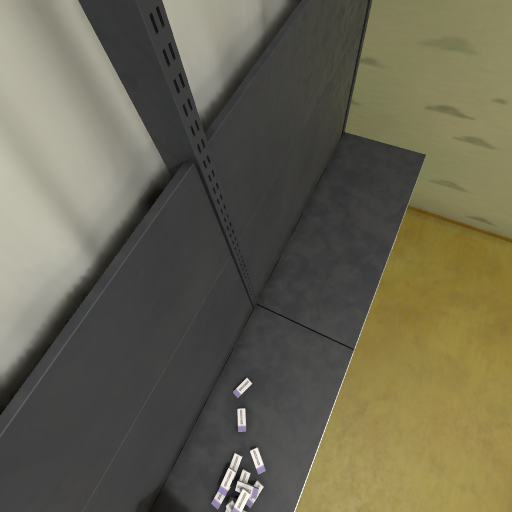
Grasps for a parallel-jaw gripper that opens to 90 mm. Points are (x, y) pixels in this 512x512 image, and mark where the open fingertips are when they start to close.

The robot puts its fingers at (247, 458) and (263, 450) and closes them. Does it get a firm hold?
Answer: Yes

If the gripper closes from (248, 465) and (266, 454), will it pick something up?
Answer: Yes

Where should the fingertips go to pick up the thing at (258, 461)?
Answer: [[249, 464], [265, 456]]

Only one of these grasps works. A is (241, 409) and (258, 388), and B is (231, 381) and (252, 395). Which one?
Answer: B

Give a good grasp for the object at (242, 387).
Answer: [[236, 378], [249, 396]]

